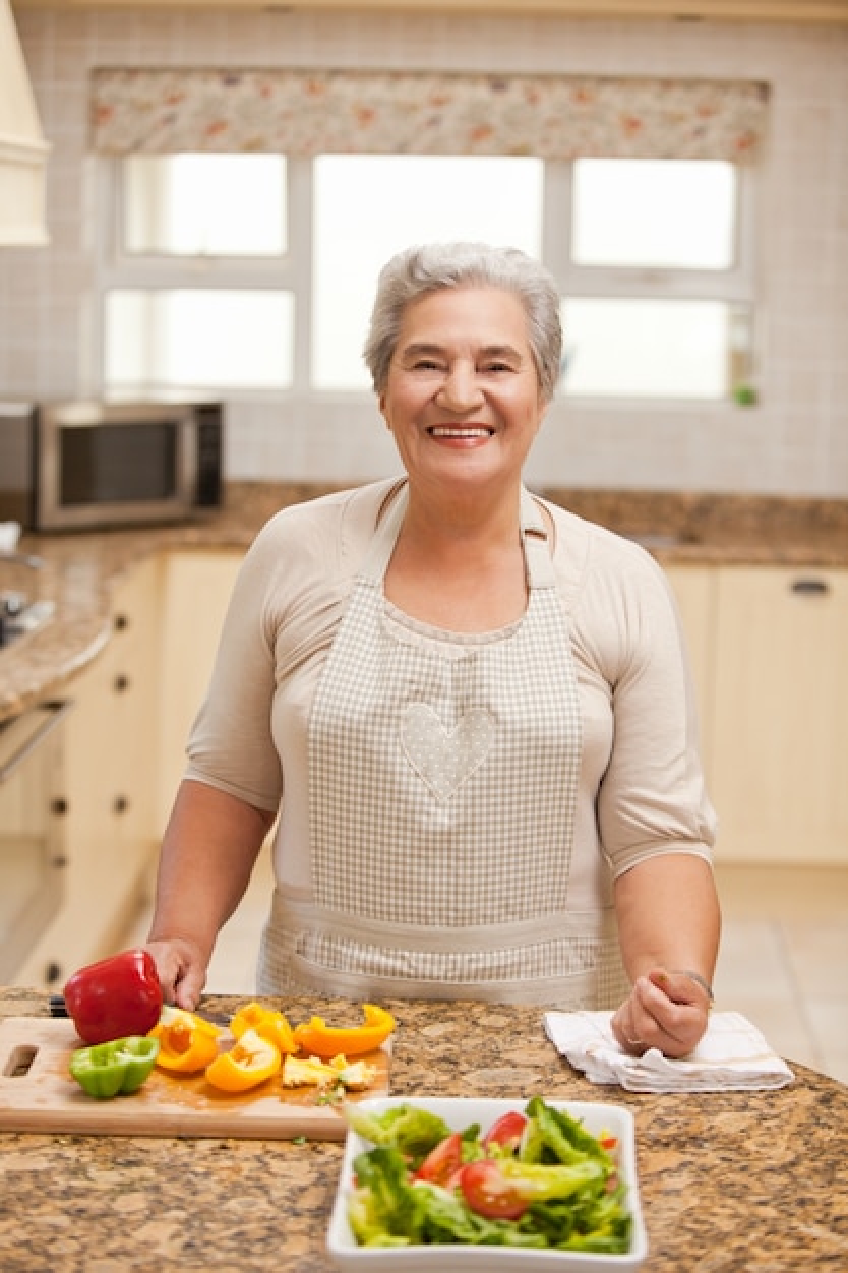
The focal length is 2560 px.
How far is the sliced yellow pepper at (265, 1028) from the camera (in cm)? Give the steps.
Edges: (229, 1024), (298, 1046)
Physical span ≈ 6.6 cm
Apparent span = √((298 - 229)² + (1046 - 1024)²) = 72 px
Distance = focal length · physical span / apparent span = 2560 · 6.6 / 72 = 234.7 cm
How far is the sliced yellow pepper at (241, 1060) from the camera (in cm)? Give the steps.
Edges: (214, 1090), (271, 1041)
Physical span ≈ 6.7 cm
Apparent span = √((271 - 214)² + (1090 - 1041)²) = 75 px
Distance = focal length · physical span / apparent span = 2560 · 6.7 / 75 = 228.7 cm
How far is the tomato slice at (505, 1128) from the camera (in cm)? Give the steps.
Edges: (485, 1147), (524, 1115)
Physical span ≈ 4.1 cm
Apparent span = √((524 - 485)² + (1147 - 1115)²) = 50 px
Distance = focal length · physical span / apparent span = 2560 · 4.1 / 50 = 209.9 cm
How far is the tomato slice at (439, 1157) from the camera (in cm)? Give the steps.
Edges: (459, 1133), (426, 1182)
Physical span ≈ 4.7 cm
Apparent span = √((459 - 426)² + (1182 - 1133)²) = 59 px
Distance = focal length · physical span / apparent span = 2560 · 4.7 / 59 = 203.9 cm
